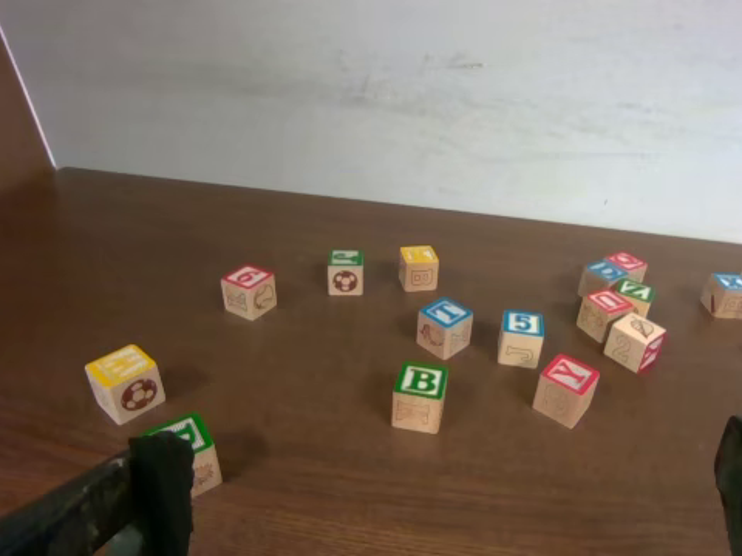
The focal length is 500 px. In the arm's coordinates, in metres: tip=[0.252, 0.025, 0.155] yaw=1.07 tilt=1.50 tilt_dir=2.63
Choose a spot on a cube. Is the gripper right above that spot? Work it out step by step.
Cube: at (124, 377)
Spot straight below the gripper: below the image
Gap right in the image ≈ -0.175 m
Gap up in the image ≈ 0.162 m
Image right, in the arm's axes = (cos(yaw), sin(yaw)) = (cos(1.07), sin(1.07)) = (0.480, 0.877)
Image up, in the arm's axes = (-sin(yaw), cos(yaw)) = (-0.877, 0.480)
Move = gap right * image right + gap up * image up = -0.175 * (0.480, 0.877) + 0.162 * (-0.877, 0.480) = (-0.226, -0.076) m
Target = tip + move = (0.252, 0.025) + (-0.226, -0.076) = (0.026, -0.051) m
Distance to move = sqrt((-0.226)^2 + (-0.076)^2) = 0.238 m
Lined up (within 0.02 m)? 0.238 >= 0.02, so no
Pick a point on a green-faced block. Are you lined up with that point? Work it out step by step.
Green-faced block: at (424, 377)
Spot straight below the gripper: below the image
Gap right in the image ≈ 0.004 m
Gap up in the image ≈ 0.179 m
Image right, in the arm's axes = (cos(yaw), sin(yaw)) = (cos(1.07), sin(1.07)) = (0.480, 0.877)
Image up, in the arm's axes = (-sin(yaw), cos(yaw)) = (-0.877, 0.480)
Move = gap right * image right + gap up * image up = 0.004 * (0.480, 0.877) + 0.179 * (-0.877, 0.480) = (-0.155, 0.089) m
Target = tip + move = (0.252, 0.025) + (-0.155, 0.089) = (0.097, 0.114) m
Distance to move = sqrt((-0.155)^2 + 0.089^2) = 0.179 m
Lined up (within 0.02 m)? 0.179 >= 0.02, so no
